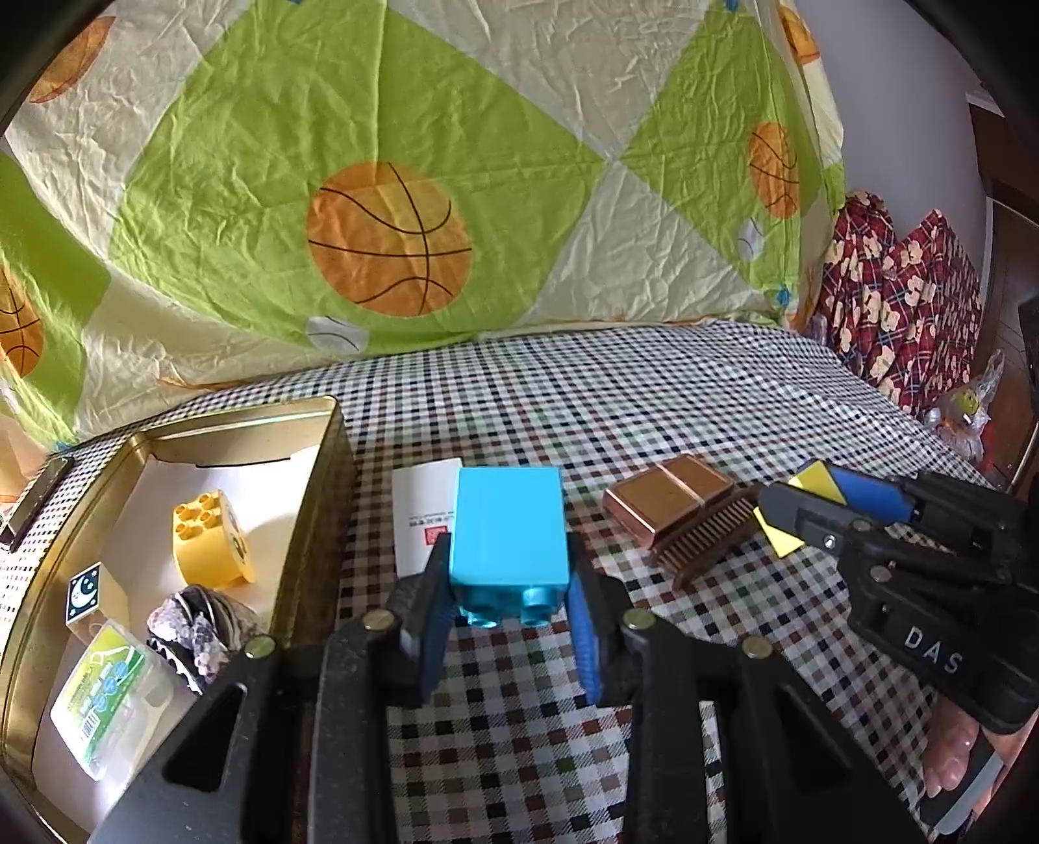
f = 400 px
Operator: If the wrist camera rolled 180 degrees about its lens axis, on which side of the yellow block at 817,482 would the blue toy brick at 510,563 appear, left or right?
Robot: right
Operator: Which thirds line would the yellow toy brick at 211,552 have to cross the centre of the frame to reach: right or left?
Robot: right
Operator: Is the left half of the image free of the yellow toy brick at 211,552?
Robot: no
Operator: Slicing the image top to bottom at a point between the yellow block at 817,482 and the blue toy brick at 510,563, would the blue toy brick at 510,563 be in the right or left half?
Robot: left
